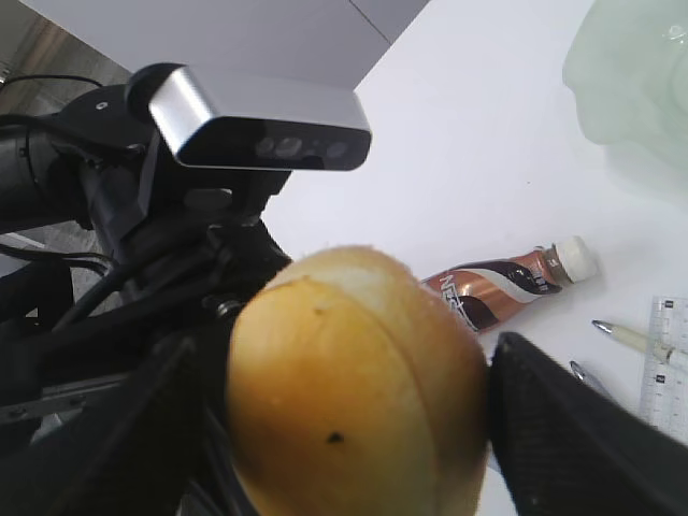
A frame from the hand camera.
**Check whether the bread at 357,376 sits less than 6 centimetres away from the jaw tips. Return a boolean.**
True

